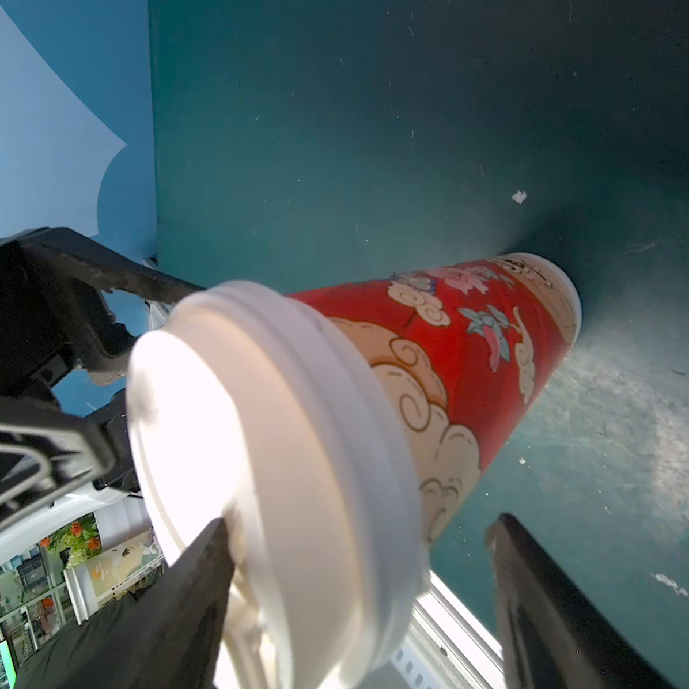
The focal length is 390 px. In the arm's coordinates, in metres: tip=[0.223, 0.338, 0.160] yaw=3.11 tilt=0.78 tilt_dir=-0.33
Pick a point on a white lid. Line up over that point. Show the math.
White lid: at (235, 349)
Going straight down, the gripper lands at: (354, 551)
Error right in the picture ≈ -0.013 m
Error up in the picture ≈ 0.051 m
Picture right, in the arm's axes = (cos(yaw), sin(yaw)) = (cos(3.11), sin(3.11)) = (-1.000, 0.032)
Picture up, in the arm's axes = (-sin(yaw), cos(yaw)) = (-0.032, -1.000)
Move = error right × picture right + error up × picture up = -0.013 × (-1.000, 0.032) + 0.051 × (-0.032, -1.000) = (0.011, -0.051) m
Goal = tip + move = (0.223, 0.338) + (0.011, -0.051) = (0.234, 0.287) m
Length of the move = √(0.011² + (-0.051)²) = 0.052 m
Lined up before the move (within 0.02 m)? 0.052 ≥ 0.02, so no
